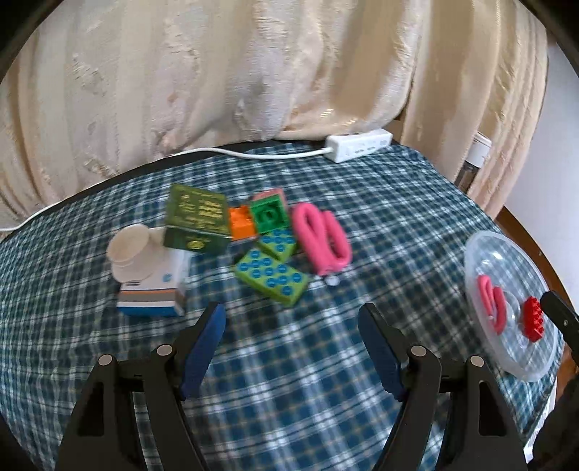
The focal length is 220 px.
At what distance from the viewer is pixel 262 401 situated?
0.438 feet

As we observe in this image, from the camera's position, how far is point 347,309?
0.189 metres

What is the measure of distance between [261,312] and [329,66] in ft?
1.477

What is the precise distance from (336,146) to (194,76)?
27.8 centimetres

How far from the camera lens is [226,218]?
21.8 centimetres

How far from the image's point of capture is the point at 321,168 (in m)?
0.358

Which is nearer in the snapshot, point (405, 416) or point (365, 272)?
point (405, 416)

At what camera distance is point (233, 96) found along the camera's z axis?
286mm

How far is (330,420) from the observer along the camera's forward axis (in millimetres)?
125

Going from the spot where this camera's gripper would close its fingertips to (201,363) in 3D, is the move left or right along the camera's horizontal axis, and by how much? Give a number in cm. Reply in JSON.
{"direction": "left", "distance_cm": 3.6}

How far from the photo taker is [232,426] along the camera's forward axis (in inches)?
4.64

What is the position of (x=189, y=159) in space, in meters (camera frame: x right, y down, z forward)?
(-0.187, -0.158, 0.364)

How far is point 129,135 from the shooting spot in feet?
0.956

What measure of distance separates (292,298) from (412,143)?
1.924 feet

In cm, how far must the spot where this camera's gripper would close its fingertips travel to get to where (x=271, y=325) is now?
5.8

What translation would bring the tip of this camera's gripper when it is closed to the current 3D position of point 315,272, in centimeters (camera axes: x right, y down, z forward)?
(2.5, -0.8, 8.5)

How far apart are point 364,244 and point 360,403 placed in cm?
16.9

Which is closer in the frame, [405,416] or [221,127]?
[405,416]

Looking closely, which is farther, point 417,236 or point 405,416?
point 417,236

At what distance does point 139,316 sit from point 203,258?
3.58 inches

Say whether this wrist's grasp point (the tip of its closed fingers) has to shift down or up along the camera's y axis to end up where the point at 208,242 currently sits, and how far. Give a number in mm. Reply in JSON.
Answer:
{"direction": "up", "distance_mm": 37}

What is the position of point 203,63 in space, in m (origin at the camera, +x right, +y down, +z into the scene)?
(-0.141, -0.297, 0.253)

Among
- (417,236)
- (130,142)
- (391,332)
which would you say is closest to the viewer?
(391,332)

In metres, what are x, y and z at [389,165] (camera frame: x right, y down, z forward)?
(0.196, -0.155, 0.387)

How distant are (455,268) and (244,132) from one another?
40.0 cm

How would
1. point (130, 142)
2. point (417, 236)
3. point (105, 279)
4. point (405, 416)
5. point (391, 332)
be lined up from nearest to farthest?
point (405, 416) < point (391, 332) < point (105, 279) < point (417, 236) < point (130, 142)

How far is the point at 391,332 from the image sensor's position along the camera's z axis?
0.262 feet
